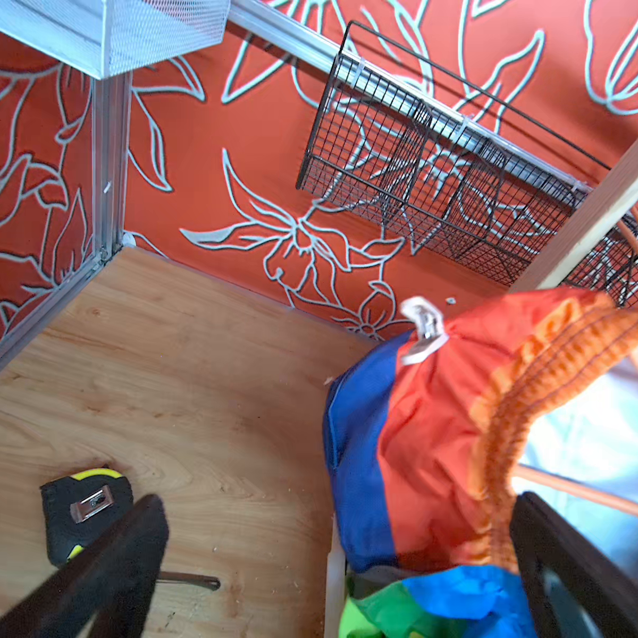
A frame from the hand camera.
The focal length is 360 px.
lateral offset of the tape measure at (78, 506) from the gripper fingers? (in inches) 9.4 left
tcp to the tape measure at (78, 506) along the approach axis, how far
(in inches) 6.2
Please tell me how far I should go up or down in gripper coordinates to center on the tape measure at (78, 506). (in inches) 8.5 down
